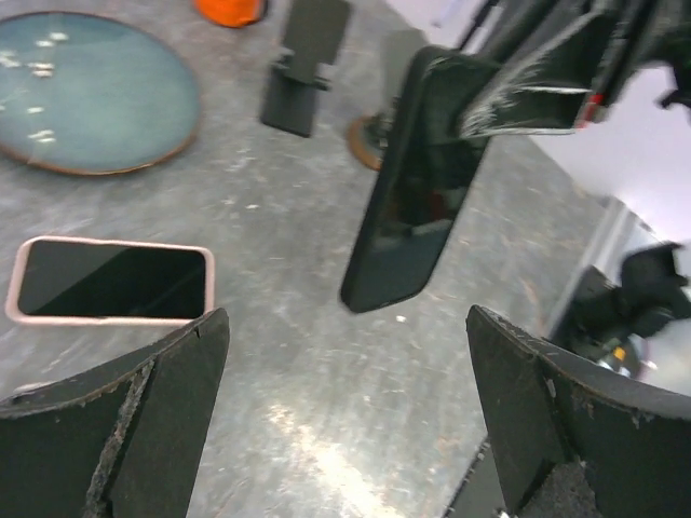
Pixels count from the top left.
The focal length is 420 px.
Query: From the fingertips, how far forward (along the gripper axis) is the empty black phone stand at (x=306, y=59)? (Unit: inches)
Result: around 15.6 inches
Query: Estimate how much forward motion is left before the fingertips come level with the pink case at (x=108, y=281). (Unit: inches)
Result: around 5.3 inches
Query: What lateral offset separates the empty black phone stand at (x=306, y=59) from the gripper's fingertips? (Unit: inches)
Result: left by 1.9 inches
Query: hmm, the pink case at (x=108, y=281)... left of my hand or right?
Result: left
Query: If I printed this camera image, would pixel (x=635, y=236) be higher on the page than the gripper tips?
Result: yes
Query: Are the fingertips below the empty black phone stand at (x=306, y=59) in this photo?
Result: yes
